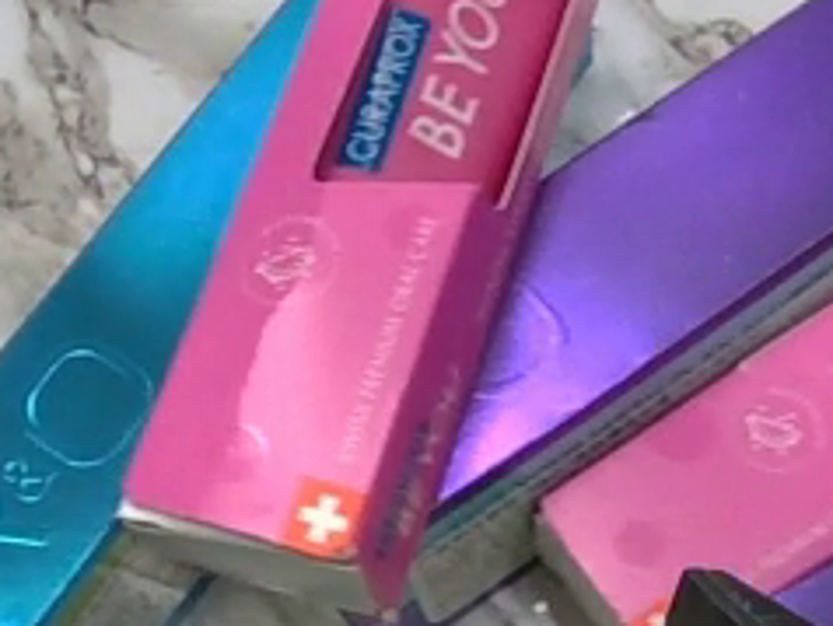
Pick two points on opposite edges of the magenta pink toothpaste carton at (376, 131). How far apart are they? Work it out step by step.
Physical size ≈ 4.5 cm
Edge pixels: (286, 101), (535, 184)
Size in pixels = sqrt((535 - 286)^2 + (184 - 101)^2) = 262 px
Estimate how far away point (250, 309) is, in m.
0.204
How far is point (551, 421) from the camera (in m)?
0.226
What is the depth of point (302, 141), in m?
0.214
